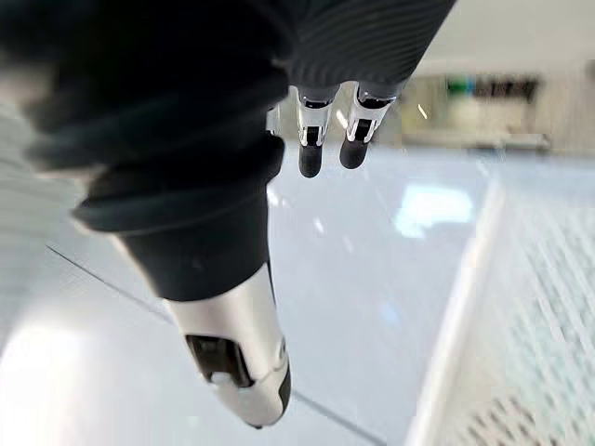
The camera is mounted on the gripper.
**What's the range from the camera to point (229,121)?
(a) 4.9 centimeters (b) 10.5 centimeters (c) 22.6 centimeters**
a

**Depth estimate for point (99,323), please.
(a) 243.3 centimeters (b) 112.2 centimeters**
b

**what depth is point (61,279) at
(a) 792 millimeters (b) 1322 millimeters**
b

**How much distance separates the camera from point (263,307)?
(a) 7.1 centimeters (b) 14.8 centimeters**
a

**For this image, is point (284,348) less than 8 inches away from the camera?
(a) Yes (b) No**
a

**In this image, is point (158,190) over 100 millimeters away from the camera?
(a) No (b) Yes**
a

